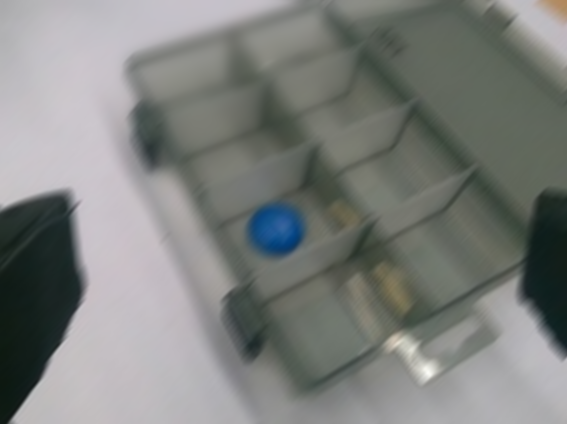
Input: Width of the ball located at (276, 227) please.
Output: about 2.6cm
